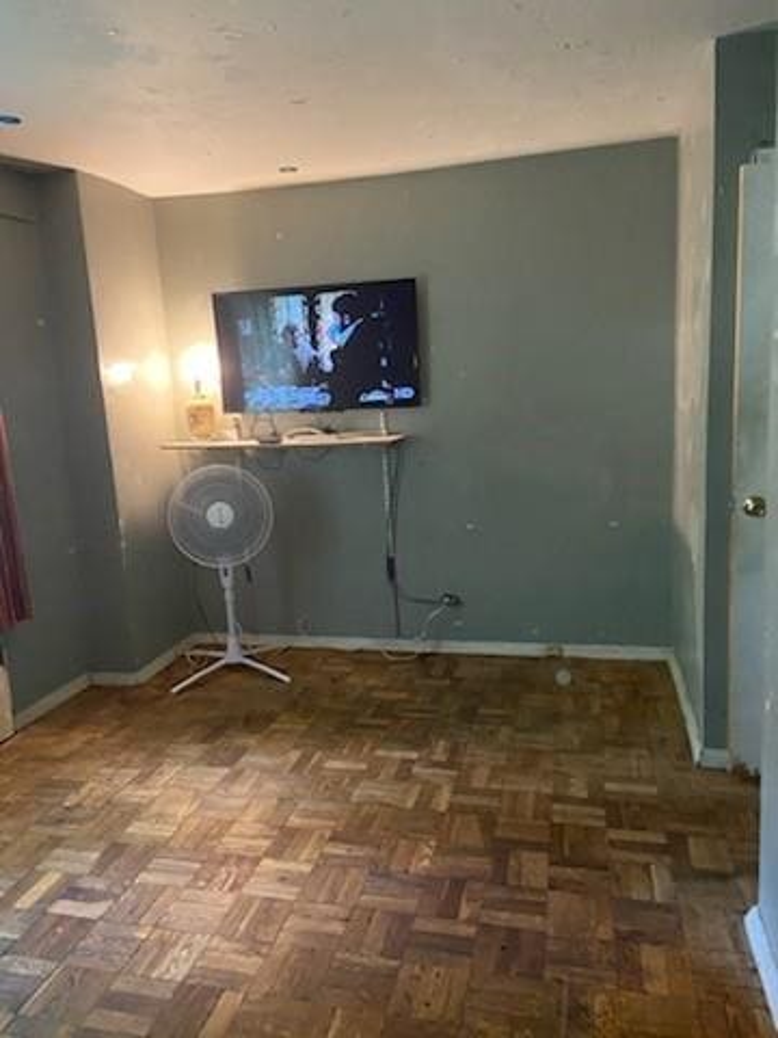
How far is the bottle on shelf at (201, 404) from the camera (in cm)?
390.0
